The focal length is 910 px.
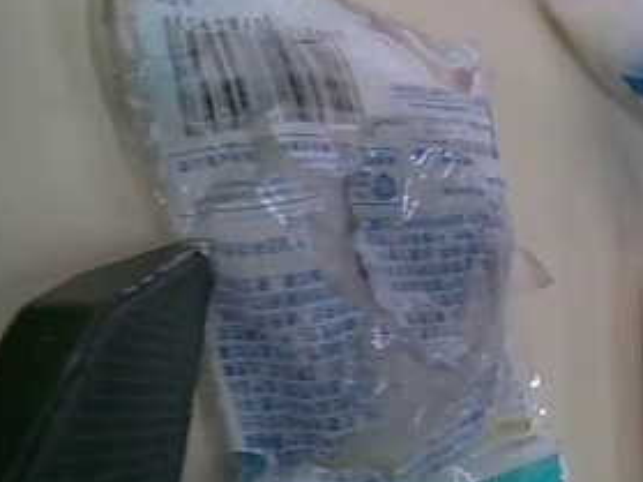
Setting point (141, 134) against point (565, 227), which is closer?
point (141, 134)

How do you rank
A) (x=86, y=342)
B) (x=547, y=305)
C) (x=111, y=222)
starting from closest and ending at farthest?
1. (x=86, y=342)
2. (x=111, y=222)
3. (x=547, y=305)

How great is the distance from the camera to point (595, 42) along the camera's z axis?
204mm

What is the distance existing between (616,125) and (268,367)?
141 mm

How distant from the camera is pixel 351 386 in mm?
112

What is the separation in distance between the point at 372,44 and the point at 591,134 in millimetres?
89

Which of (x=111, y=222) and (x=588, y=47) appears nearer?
(x=111, y=222)

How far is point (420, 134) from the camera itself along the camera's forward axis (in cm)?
13.0

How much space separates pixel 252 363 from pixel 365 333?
17 mm

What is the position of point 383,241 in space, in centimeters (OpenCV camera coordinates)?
(0.8, 0.0, 12.0)

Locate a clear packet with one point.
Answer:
(335,247)

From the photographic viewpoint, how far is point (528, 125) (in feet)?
0.59

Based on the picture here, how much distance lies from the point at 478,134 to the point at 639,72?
8.9 cm

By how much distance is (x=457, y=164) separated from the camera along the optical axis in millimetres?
133

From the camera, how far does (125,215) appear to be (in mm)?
101

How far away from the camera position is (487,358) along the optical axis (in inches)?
5.19

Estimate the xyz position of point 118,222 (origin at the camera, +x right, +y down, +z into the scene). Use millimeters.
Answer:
(-22, -2, 101)

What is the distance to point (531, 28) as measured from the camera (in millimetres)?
195
